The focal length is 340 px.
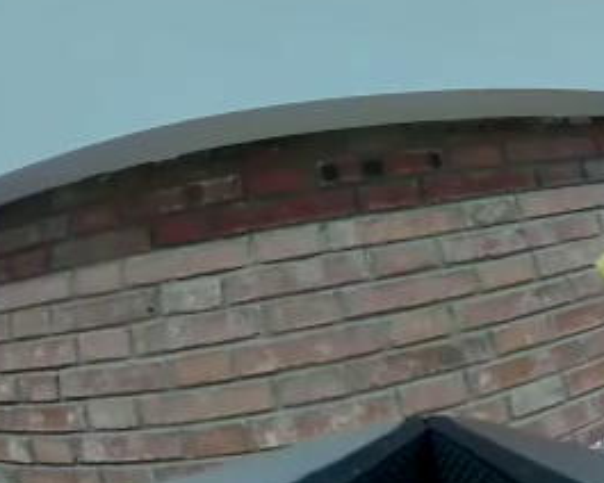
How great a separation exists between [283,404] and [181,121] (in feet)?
1.486

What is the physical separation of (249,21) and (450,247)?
51.0 centimetres

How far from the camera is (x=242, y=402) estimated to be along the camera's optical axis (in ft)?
1.763

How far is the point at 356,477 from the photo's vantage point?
7.2cm

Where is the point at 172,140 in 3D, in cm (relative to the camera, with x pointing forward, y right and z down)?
(55.6, -21.0, -15.9)

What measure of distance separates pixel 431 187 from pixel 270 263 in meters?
0.310

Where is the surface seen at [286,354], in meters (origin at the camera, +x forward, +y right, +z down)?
(0.545, -0.030, 0.178)

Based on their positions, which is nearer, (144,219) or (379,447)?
(379,447)

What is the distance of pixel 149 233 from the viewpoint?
2.058 ft

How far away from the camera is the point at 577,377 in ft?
1.499

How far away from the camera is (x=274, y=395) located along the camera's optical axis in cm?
53.2

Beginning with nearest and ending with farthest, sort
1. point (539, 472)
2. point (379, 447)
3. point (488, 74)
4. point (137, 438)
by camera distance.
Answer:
1. point (539, 472)
2. point (379, 447)
3. point (488, 74)
4. point (137, 438)

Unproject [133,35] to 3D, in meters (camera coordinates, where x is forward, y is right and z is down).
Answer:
(0.566, -0.312, -0.353)

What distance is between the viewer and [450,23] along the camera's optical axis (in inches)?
19.42

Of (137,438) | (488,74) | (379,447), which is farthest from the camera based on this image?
(137,438)

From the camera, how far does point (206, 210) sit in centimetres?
62.1

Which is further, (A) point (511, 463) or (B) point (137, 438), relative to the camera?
(B) point (137, 438)

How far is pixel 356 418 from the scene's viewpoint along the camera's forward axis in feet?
1.655

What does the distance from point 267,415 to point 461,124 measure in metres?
0.628

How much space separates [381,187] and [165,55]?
425 mm

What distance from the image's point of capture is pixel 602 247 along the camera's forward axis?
0.503 metres

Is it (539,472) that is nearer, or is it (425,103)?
(539,472)

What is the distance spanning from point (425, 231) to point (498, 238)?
13.7cm
